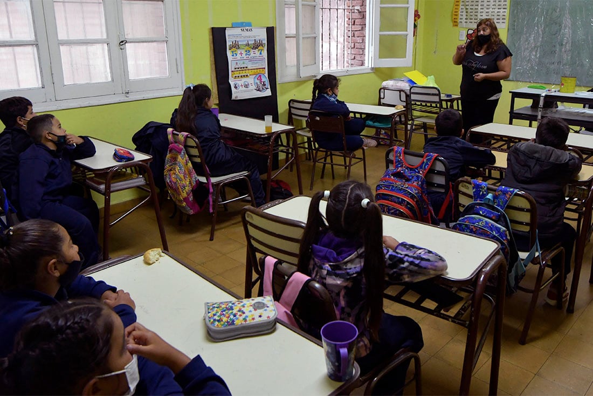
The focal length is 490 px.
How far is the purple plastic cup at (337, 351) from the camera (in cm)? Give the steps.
Endpoints: (341, 320), (334, 381)
Physical size ~ 13.3 cm
Size in the image = sqrt((341 - 334)**2 + (381 - 320)**2) = 61 px
Distance = focal length * physical size / size in the image = 490 * 13.3 / 61 = 106.8 cm
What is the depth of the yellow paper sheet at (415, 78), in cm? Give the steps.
Endpoints: (406, 72), (423, 84)
Physical size ~ 28.5 cm
Size in the image = sqrt((423 - 406)**2 + (84 - 72)**2) = 21 px
Distance = focal length * physical size / size in the image = 490 * 28.5 / 21 = 665.0 cm
